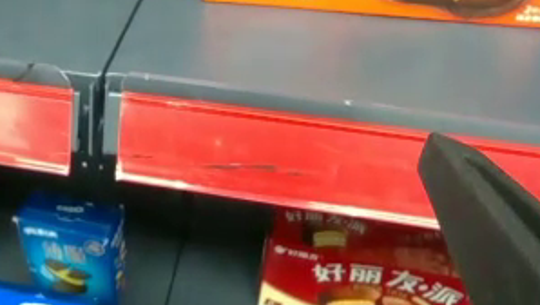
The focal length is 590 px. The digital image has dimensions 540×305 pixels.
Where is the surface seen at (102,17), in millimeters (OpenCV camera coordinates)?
(-89, -72, 305)

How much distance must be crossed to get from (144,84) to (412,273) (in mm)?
451

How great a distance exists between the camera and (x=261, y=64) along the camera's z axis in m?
0.290

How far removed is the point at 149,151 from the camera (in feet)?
0.887

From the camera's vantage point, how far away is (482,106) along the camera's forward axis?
0.292 meters

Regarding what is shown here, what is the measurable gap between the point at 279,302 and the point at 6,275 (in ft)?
1.098

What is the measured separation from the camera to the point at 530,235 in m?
0.103

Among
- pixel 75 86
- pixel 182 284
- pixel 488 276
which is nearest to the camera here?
pixel 488 276

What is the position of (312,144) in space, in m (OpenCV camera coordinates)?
(0.018, -0.003, 0.275)

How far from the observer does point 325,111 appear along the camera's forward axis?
10.91 inches

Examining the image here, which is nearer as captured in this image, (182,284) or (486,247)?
(486,247)

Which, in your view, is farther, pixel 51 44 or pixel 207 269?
pixel 207 269

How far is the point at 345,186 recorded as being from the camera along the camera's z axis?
0.282 meters

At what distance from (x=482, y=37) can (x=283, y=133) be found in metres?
0.134

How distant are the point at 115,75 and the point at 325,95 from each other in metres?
0.097

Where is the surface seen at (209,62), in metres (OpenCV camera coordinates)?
(-0.030, -0.043, 0.285)

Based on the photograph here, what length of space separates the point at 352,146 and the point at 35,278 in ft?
1.592

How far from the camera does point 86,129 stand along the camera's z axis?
26.9 cm

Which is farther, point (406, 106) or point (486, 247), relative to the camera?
point (406, 106)

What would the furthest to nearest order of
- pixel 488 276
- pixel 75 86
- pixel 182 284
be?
pixel 182 284
pixel 75 86
pixel 488 276

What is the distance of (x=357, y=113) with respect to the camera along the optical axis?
278 millimetres

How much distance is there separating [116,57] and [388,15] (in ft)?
0.506

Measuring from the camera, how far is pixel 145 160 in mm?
272
